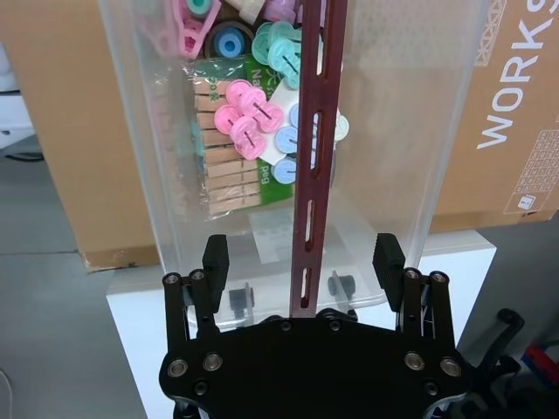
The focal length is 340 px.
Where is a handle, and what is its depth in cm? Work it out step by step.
Location: (314, 175)
Edges: (297, 157), (332, 159)
Span in the image = sqrt((332 - 297)**2 + (159 - 157)**2) = 35 px
Real span ~ 1.9 cm
Distance from the camera = focal length * real span / span in the image = 340 * 1.9 / 35 = 18.5 cm
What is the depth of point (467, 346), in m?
1.546
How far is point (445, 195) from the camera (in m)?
0.441
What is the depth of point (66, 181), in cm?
34.0
